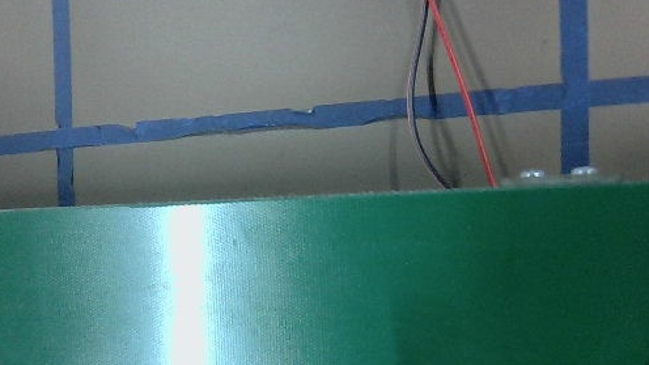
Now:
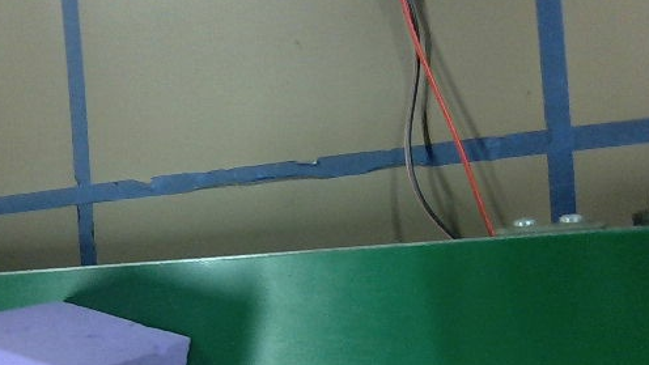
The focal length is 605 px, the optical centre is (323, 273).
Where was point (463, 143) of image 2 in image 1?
[471, 94]
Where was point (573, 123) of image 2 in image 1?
[591, 77]
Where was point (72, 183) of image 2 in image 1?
[53, 126]
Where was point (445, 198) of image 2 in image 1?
[448, 154]
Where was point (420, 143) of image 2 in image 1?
[424, 93]
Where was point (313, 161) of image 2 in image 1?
[308, 110]
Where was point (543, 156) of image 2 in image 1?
[556, 111]
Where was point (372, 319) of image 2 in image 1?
[363, 275]
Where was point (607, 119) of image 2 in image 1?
[628, 74]
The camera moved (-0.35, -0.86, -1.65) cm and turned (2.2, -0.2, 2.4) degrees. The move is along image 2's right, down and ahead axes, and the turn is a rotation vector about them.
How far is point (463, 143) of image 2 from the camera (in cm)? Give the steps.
Same point in image 1: (471, 94)
Lens distortion: small
Corrected for the turn = (471, 94) rotated by (-2.2, 0.2, -2.4) degrees = (465, 113)
Shift in y = 113 − 143 = -30 px
Pixels from centre = 113 − 273 = -160 px
Depth = (focal length × move down − pixels from centre × move ahead) / shift = (605 × (-0.86) − (-160) × (-1.65)) / (-30) = (-520.3 − 264) / (-30) = -784.3 / (-30) = 26.1 cm
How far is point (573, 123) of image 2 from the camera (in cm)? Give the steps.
Same point in image 1: (591, 77)
Lens distortion: small
Corrected for the turn = (591, 77) rotated by (-2.2, 0.2, -2.4) degrees = (582, 91)
Shift in y = 91 − 123 = -32 px
Pixels from centre = 91 − 273 = -182 px
Depth = (focal length × move down − pixels from centre × move ahead) / shift = (605 × (-0.86) − (-182) × (-1.65)) / (-32) = (-520.3 − 300.3) / (-32) = -820.6 / (-32) = 25.6 cm
